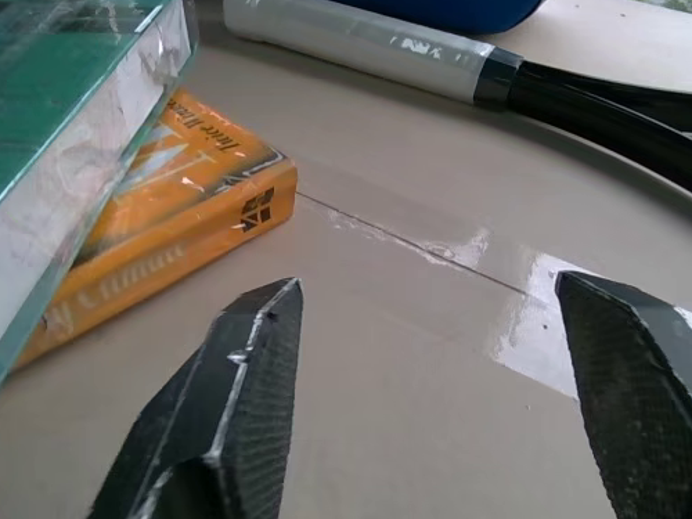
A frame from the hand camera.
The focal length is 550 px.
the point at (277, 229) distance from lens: 20.3 centimeters
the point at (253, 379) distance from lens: 7.3 centimeters
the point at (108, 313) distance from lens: 16.2 centimeters
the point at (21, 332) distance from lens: 12.8 centimeters
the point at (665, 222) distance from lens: 22.3 centimeters
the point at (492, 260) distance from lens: 19.8 centimeters
